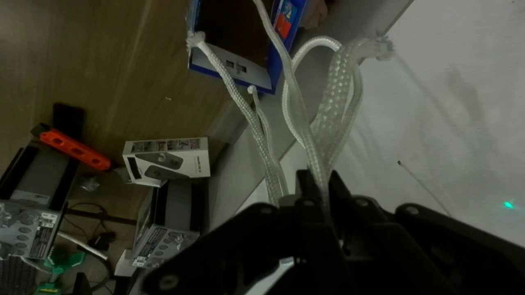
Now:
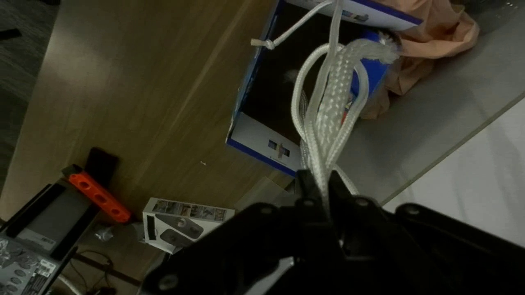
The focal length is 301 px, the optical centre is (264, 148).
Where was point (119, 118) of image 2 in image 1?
[73, 68]
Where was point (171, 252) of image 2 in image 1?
[158, 185]
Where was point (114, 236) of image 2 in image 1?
[100, 184]
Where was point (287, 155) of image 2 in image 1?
[244, 71]
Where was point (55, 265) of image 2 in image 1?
[57, 215]
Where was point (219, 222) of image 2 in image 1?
[196, 149]
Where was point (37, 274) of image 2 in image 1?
[41, 227]
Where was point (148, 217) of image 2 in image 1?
[129, 159]
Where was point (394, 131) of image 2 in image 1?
[334, 35]
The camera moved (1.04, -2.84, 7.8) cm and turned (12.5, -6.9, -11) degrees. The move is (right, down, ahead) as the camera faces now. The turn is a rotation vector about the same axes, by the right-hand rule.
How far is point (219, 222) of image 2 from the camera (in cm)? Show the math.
Match in image 1: (196, 149)
Lens distortion: small
With the camera's turn undone = (196, 149) rotated by (-12.5, 6.9, 11) degrees = (227, 205)
Disparity in y = 205 - 222 = -17 px
Pixels from centre = 205 - 148 = 57 px
Depth = (focal length * move down - pixels from centre * move ahead) / disparity = (301 * (-2.84) - 57 * 7.8) / (-17) = (-854.84 - 444.6) / (-17) = -1299.44 / (-17) = 76.4 cm
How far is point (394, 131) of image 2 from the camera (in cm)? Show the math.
Match in image 1: (334, 35)
Lens distortion: small
With the camera's turn undone = (334, 35) rotated by (-12.5, 6.9, 11) degrees = (383, 120)
Disparity in x = 383 - 394 = -11 px
Pixels from centre = 383 - 264 = 119 px
Depth = (focal length * move right - pixels from centre * move ahead) / disparity = (301 * 1.04 - 119 * 7.8) / (-11) = (313.04 - 928.2) / (-11) = -615.16 / (-11) = 55.9 cm
